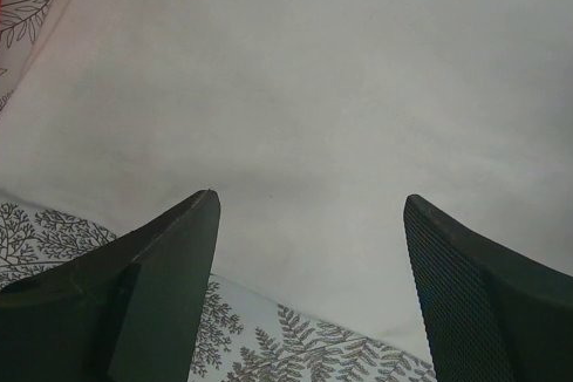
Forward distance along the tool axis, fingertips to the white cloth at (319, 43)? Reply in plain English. Still 9.5 cm.
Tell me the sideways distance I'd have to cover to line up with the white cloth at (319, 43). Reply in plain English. Looks like 0.4 cm to the right.
